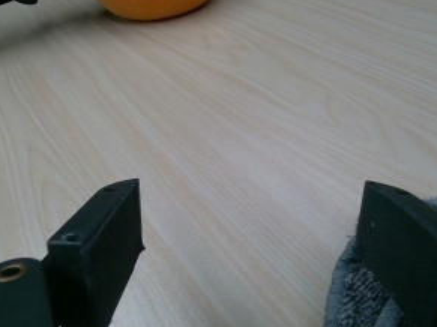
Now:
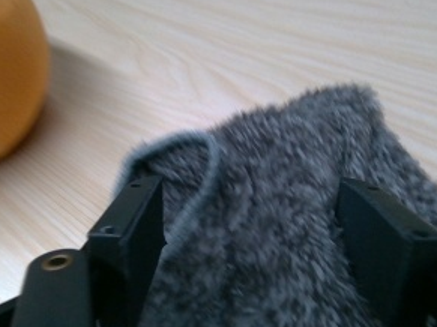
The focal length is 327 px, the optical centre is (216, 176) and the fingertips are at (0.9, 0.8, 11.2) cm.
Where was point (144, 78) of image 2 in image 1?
[333, 125]
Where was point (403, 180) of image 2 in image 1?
out of view
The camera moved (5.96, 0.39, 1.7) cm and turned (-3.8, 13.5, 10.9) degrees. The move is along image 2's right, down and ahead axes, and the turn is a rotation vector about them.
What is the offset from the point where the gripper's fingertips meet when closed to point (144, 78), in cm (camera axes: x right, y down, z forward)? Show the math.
Match in image 1: (333, 125)
Lens distortion: small
Without the rotation = (333, 125) rotated by (3.8, -13.5, -10.9) degrees = (240, 92)
Parallax in x = 240 - 144 = 96 px
Pixels from centre = 240 - 216 = 24 px
Depth = (focal length * move right - pixels from centre * move ahead) / parallax = (327 * 5.96 - 24 * 1.7) / 96 = (1948.92 - 40.8) / 96 = 1908.12 / 96 = 19.9 cm
Right of the camera = (x - centre x) * depth / focal length = (144 - 216) * 19.9 / 327 = -4.4 cm
Down from the camera = (y - centre y) * depth / focal length = (78 - 176) * 19.9 / 327 = -6.0 cm
Offset = (right, down, depth) - fingertips = (-4.4, -6.0, 19.9) - (0.9, 0.8, 11.2) = (-5.3, -6.8, 8.7) cm
Would closing now pinch that exact spot? no
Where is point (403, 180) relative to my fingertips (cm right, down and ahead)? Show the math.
Match in image 1: out of view, so can't triangulate
Depth: about 11.0 cm
Right of the camera = (x - centre x) * depth / focal length = (403 - 216) * 11.0 / 327 = 6.3 cm
Down from the camera = (y - centre y) * depth / focal length = (180 - 176) * 11.0 / 327 = 0.1 cm
Offset = (right, down, depth) - fingertips = (6.3, 0.1, 11.0) - (0.9, 0.8, 11.2) = (5.4, -0.7, -0.2) cm
Would closing now pinch that exact spot? no
